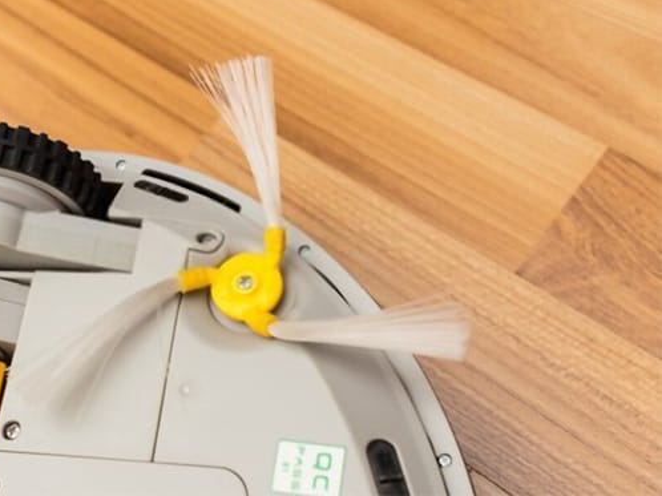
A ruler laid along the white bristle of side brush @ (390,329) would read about 6cm.
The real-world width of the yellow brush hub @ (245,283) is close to 3cm.
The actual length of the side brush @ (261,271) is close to 14cm.
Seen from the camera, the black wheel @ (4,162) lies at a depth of 54cm.
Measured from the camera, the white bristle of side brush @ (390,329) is 52cm away.
